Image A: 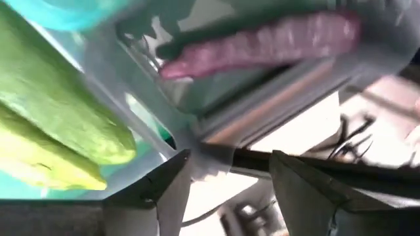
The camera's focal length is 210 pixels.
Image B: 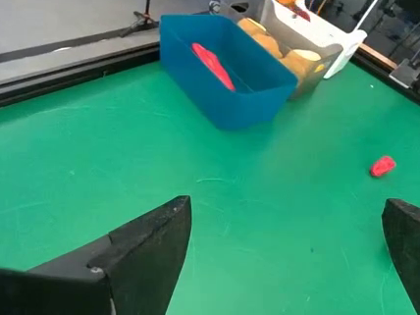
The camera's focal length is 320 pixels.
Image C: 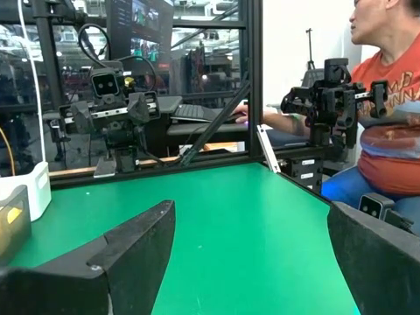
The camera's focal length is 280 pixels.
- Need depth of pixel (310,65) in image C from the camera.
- around 340.8cm
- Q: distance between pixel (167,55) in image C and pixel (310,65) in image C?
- around 251.9cm
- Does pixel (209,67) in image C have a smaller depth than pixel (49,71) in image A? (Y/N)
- N
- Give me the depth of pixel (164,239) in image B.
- around 9.1cm
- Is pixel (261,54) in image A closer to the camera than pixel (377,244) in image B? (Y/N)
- Y
